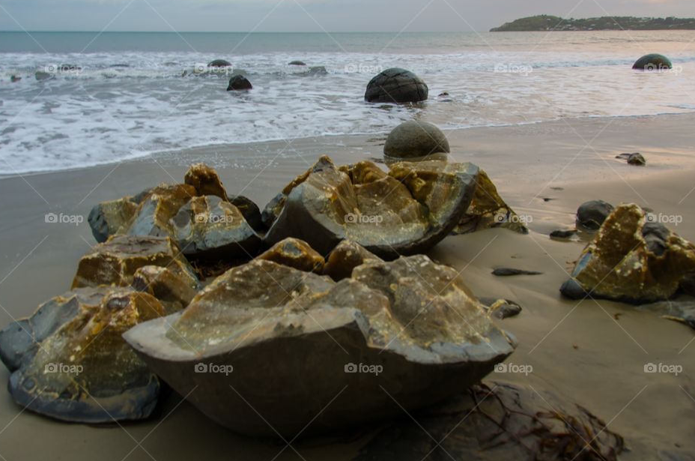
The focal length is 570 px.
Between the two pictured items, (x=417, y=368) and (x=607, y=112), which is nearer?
(x=417, y=368)

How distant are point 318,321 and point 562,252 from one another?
2.75 m

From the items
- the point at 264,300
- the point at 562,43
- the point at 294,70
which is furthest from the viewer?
the point at 562,43

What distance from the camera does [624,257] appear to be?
3.33m

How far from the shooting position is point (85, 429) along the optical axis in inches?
88.9

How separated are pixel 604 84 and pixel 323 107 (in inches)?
352

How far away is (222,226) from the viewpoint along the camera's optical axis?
3.94m

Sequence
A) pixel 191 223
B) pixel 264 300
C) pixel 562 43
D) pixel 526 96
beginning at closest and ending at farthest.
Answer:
pixel 264 300 → pixel 191 223 → pixel 526 96 → pixel 562 43

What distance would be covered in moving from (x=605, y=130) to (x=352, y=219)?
6954 millimetres

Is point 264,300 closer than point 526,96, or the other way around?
point 264,300

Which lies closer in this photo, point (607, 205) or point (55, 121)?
point (607, 205)

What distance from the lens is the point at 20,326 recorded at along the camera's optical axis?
9.09 ft

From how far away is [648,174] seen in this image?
240 inches

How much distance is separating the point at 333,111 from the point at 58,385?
29.2 ft

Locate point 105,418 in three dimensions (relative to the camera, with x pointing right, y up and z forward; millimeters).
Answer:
(-965, -749, 2282)

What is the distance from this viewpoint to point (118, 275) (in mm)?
3174

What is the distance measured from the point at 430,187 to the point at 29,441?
108 inches

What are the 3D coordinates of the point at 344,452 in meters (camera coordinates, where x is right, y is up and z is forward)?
(-0.01, -0.80, 2.06)

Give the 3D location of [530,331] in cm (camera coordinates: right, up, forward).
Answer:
(95, -52, 296)

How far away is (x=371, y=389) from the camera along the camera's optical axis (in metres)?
1.97

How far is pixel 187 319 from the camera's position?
2.12m

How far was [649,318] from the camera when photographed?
3043 millimetres

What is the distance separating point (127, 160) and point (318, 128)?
3.25 metres
